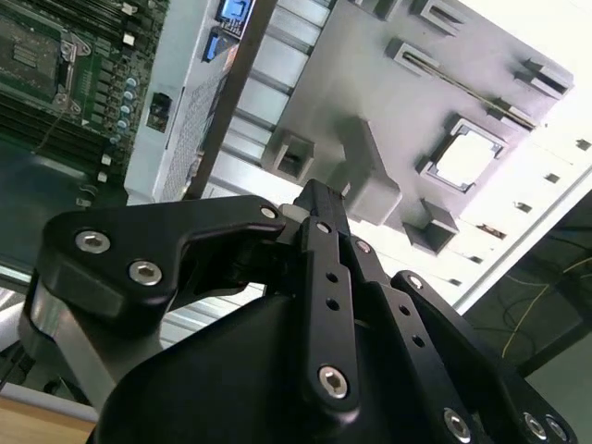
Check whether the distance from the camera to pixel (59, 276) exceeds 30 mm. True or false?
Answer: True
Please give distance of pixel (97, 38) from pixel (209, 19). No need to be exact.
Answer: 195 mm
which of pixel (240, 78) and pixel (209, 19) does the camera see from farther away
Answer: Pixel (240, 78)
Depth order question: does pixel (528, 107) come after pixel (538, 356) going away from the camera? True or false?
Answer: False
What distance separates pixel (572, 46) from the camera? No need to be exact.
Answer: 310 mm
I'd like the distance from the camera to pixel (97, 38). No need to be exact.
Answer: 305 mm
